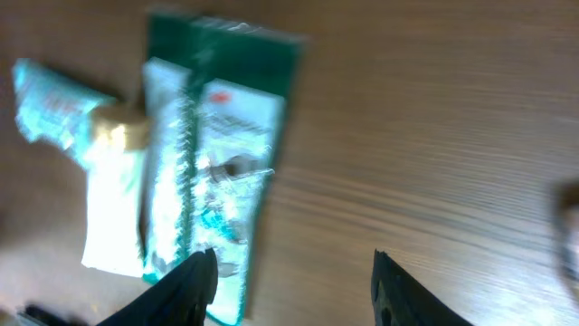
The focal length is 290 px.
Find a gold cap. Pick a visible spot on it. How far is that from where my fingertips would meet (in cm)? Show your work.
Where the fingertips would meet: pixel (286, 269), depth ≈ 9.5 cm
Gold cap: pixel (119, 122), depth ≈ 25.2 cm
Forward = object depth − fingertip depth = 25.2 − 9.5 = 15.7 cm
Right of the fingertips ≈ -14.4 cm
Down from the fingertips ≈ -6.9 cm
Total distance = √(forward² + right² + down²) = √(15.7² + (-14.4)² + (-6.9)²) = 22.4 cm
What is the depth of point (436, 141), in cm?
19.4
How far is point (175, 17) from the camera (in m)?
0.242
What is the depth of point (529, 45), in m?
0.161
